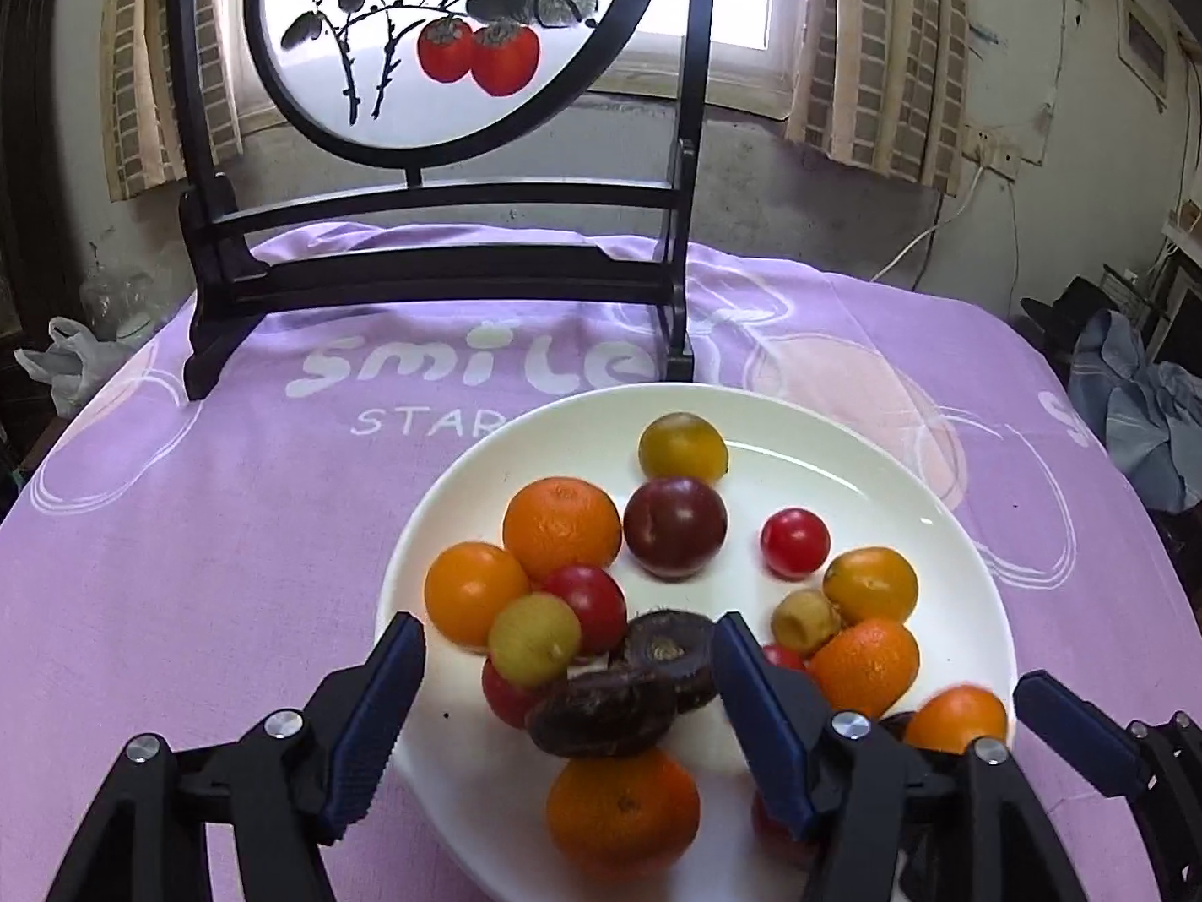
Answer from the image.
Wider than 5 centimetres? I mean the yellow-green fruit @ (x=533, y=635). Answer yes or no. no
